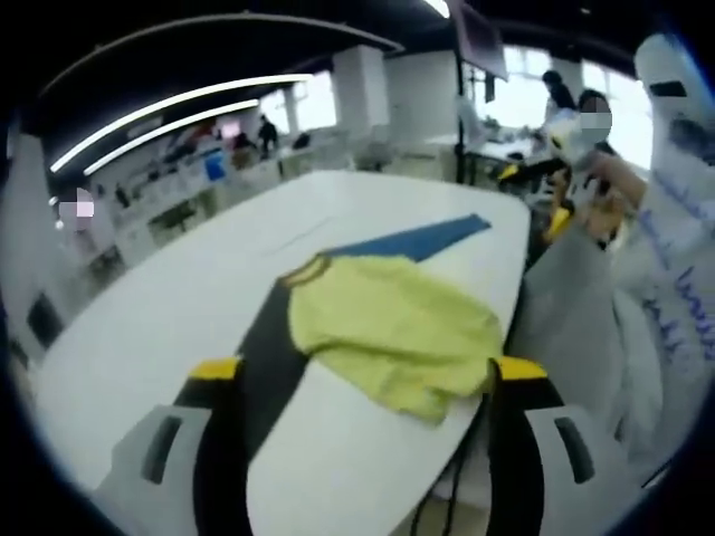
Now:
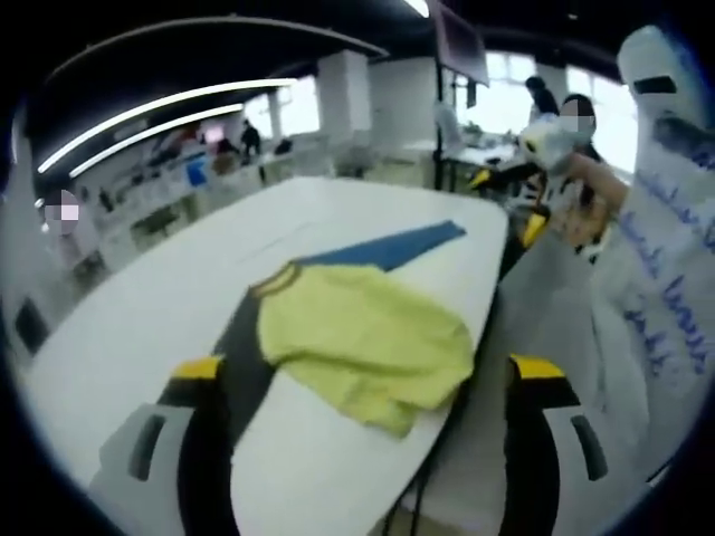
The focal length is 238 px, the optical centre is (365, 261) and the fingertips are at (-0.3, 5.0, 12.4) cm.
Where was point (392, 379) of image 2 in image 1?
[427, 368]
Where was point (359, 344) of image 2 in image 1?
[393, 334]
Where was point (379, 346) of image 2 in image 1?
[413, 336]
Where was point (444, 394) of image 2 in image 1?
[476, 383]
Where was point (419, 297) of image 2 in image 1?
[450, 288]
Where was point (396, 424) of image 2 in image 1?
[430, 413]
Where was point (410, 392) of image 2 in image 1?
[444, 381]
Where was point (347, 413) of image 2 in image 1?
[382, 401]
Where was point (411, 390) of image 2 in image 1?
[445, 379]
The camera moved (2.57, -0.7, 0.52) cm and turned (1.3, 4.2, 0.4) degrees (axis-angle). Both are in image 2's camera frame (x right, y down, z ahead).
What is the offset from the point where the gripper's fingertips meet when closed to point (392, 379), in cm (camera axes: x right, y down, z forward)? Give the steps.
In image 1: (427, 368)
Lens distortion: too large to triangulate
Depth ~ 27.6 cm
Right of the camera ~ 3.4 cm
Down from the camera ~ 15.0 cm
From the fingertips = (right, down, depth) - fingertips = (3.4, 15.0, 27.6) - (-0.3, 5.0, 12.4) = (3.7, 10.0, 15.2) cm
Would the fingertips close on that exact spot? no
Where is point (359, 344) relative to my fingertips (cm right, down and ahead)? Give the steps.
In image 1: (393, 334)
Lens distortion: too large to triangulate
Depth ~ 33.2 cm
Right of the camera ~ -1.0 cm
Down from the camera ~ 12.1 cm
From the fingertips = (right, down, depth) - fingertips = (-1.0, 12.1, 33.2) - (-0.3, 5.0, 12.4) = (-0.7, 7.1, 20.8) cm
Would the fingertips close on that exact spot? no
